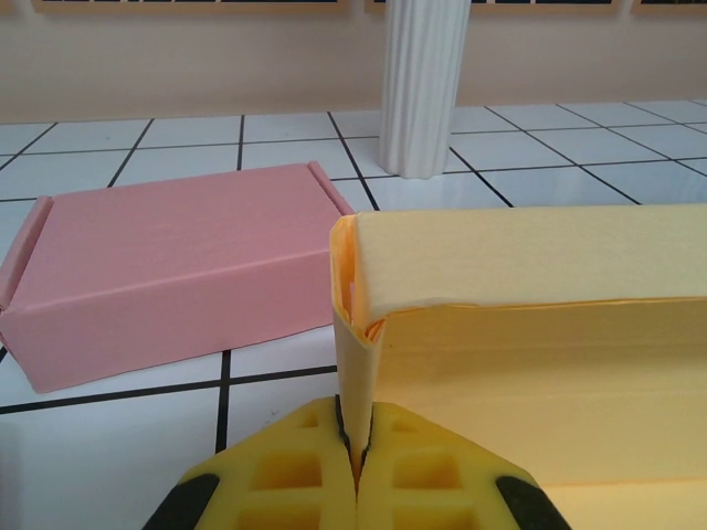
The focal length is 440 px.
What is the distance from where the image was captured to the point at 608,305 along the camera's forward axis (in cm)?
6.7

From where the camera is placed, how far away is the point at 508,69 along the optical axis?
56.6 cm

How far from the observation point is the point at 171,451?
15.7cm

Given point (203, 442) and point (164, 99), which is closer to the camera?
point (203, 442)

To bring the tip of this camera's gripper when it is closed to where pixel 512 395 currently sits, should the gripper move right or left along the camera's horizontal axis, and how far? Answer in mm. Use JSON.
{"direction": "right", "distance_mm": 42}

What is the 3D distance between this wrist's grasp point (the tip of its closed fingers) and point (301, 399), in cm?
8.9

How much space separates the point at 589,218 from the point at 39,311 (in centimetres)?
18.2

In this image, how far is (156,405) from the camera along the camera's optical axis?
17.4 centimetres

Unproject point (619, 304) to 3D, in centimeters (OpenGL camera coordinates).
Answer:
(4.1, -0.6, -6.7)

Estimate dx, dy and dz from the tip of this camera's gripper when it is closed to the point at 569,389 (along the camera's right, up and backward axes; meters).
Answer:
(0.058, 0.001, -0.024)

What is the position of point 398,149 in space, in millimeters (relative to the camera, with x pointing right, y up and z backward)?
(38, 95, -353)

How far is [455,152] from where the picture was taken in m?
0.414

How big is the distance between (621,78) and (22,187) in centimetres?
71.3

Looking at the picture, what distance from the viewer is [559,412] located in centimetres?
12.4

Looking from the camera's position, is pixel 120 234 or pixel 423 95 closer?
pixel 120 234

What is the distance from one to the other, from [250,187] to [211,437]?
0.445 ft

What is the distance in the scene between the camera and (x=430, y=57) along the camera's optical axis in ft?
1.008

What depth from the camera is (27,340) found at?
0.538 ft

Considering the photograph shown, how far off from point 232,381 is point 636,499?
152mm

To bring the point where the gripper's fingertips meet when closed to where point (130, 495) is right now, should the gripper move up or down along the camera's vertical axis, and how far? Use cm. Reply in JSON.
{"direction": "down", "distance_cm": 4.2}

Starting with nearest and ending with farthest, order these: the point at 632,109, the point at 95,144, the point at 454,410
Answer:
the point at 454,410 → the point at 95,144 → the point at 632,109

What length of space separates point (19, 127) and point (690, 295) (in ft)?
1.916

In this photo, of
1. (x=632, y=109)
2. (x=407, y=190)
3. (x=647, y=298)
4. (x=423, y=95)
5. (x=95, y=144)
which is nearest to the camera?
(x=647, y=298)

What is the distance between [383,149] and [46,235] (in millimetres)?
251

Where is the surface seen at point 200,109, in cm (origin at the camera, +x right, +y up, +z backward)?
(-18.2, 19.0, -52.5)

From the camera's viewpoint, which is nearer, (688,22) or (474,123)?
(474,123)

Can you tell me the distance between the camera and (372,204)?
1.053 ft
